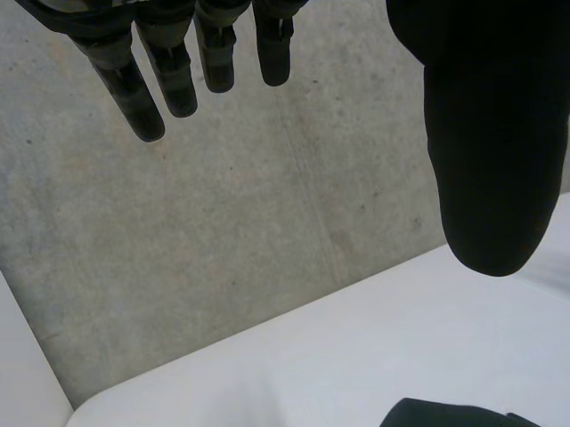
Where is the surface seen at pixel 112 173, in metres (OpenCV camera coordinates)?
(-0.309, -0.078, 0.622)

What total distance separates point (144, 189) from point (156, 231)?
8.0 cm

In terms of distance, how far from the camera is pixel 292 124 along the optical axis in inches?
27.10

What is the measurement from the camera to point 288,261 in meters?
0.722

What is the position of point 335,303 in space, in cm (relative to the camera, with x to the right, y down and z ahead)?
(9.8, 17.4, 69.6)

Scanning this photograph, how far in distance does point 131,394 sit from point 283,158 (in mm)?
516

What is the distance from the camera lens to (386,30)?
709 mm

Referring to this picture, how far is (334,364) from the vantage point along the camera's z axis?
51.9 cm

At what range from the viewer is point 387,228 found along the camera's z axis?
2.516 ft

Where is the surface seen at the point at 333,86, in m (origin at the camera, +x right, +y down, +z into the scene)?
(0.095, -0.260, 0.698)

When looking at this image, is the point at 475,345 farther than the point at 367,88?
No

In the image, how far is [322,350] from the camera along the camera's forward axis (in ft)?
1.849

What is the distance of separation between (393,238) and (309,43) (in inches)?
17.43

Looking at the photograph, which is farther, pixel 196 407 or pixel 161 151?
pixel 161 151

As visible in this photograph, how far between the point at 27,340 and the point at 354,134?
71.3cm

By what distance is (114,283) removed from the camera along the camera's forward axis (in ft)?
2.121

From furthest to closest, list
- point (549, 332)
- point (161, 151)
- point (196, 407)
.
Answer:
point (161, 151) → point (196, 407) → point (549, 332)

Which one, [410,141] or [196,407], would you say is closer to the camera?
[196,407]

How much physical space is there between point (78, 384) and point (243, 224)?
43.2 cm

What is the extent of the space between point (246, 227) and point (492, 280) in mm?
450

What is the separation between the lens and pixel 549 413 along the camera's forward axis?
0.340 meters

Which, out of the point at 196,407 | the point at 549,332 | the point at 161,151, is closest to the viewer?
the point at 549,332

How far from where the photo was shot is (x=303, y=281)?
2.411 feet
